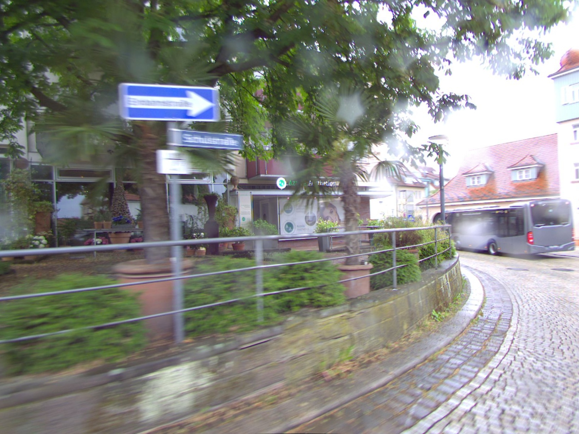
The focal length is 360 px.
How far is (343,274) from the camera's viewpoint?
482cm

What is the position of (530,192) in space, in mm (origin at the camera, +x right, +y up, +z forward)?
(21786, 2126, 31462)

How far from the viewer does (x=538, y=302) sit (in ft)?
24.2

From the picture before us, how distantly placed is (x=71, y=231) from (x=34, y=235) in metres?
2.88

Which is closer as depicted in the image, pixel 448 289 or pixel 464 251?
pixel 448 289

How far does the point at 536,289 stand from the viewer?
8954mm

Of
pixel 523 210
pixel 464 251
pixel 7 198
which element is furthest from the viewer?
pixel 464 251

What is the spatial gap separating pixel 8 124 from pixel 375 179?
966 centimetres

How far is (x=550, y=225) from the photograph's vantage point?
18.3m

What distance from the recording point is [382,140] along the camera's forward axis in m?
4.90

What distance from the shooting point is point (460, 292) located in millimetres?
8041

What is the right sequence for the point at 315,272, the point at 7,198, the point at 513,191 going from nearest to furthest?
the point at 315,272, the point at 7,198, the point at 513,191

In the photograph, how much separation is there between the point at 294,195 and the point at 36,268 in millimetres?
6633

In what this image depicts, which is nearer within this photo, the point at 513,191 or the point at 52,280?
the point at 52,280

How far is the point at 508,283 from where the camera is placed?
396 inches

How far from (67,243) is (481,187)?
121 feet

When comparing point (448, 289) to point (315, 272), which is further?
point (448, 289)

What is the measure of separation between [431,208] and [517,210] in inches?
854

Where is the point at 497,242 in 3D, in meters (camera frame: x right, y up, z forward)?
(12.44, -1.49, 20.84)

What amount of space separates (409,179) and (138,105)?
3001 inches

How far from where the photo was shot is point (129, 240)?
1253cm

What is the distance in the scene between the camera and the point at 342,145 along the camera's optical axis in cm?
496

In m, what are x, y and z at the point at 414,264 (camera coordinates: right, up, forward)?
(2.38, -0.88, 6.70)
